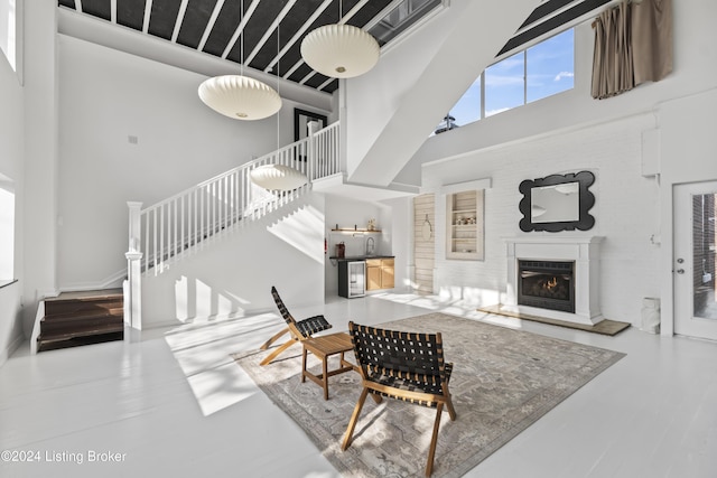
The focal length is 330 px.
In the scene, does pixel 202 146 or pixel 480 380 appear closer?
pixel 480 380

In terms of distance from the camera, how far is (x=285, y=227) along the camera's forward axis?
657 centimetres

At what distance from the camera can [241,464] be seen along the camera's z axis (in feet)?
6.73

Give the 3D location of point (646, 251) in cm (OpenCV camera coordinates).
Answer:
(456, 19, 517)

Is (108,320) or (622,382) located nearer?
(622,382)

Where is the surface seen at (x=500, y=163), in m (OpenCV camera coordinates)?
(3.05, -1.62, 7.04)

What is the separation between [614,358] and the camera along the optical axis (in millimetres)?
3834

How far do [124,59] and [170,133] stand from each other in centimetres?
145

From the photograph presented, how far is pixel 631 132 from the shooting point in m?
5.30

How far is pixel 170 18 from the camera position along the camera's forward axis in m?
6.00

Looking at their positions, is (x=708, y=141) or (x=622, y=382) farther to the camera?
(x=708, y=141)

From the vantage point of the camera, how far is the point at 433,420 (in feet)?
8.32

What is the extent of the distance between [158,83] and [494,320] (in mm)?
7812

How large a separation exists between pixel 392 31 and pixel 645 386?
17.4ft

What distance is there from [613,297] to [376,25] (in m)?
5.95

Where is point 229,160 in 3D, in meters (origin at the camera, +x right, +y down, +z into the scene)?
(-2.89, -1.75, 7.30)

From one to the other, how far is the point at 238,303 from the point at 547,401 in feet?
16.2

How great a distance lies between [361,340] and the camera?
7.75 feet

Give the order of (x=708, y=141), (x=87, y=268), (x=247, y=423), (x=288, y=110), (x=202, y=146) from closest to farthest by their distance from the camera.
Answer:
1. (x=247, y=423)
2. (x=708, y=141)
3. (x=87, y=268)
4. (x=202, y=146)
5. (x=288, y=110)

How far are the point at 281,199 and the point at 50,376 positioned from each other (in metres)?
4.21

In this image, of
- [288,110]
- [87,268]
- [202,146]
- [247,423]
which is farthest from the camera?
[288,110]

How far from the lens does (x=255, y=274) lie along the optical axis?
6188 millimetres

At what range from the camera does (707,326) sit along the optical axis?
441 centimetres
